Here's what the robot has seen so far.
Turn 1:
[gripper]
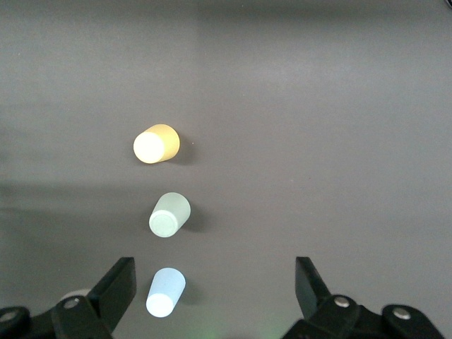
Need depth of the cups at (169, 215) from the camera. Somewhere near 51.4 centimetres.
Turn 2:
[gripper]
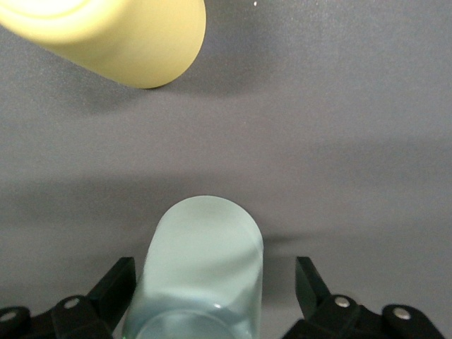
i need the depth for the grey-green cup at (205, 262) Roughly 12.5 centimetres.
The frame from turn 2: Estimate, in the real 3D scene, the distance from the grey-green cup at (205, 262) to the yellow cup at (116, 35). Close to 9.7 centimetres.
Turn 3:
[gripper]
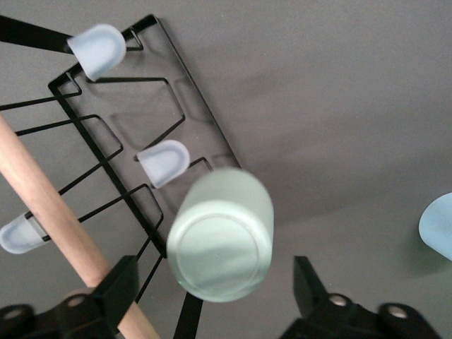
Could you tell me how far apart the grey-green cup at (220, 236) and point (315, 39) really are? Roughly 21.7 centimetres in a straight line.
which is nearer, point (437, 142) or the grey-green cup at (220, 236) The grey-green cup at (220, 236).
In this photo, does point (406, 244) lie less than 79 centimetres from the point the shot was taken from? Yes
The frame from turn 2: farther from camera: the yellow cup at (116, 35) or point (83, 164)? Probably point (83, 164).
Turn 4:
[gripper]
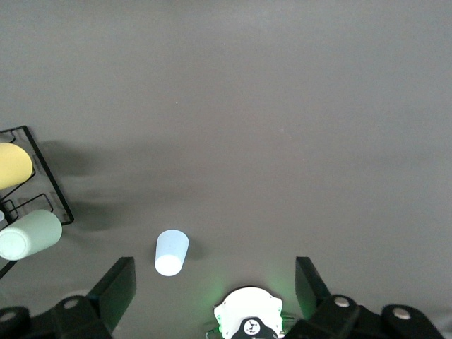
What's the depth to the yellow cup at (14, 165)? That's 45.4 centimetres.
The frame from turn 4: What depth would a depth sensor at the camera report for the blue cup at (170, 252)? The blue cup at (170, 252) sits about 57.7 centimetres away.
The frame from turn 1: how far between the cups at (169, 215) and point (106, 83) Close to 29.4 centimetres.
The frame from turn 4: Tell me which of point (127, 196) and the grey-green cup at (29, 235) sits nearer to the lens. The grey-green cup at (29, 235), it seems.
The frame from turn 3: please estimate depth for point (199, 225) Estimated at 14.8 centimetres.
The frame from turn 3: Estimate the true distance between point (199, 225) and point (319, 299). Straight line: 6.9 centimetres.
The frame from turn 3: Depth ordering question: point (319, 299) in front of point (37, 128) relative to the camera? Yes
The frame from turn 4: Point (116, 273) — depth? I'd say 13.1 centimetres.
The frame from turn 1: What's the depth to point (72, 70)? Looks like 54.1 centimetres.
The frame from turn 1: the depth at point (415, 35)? Close to 50.8 centimetres.
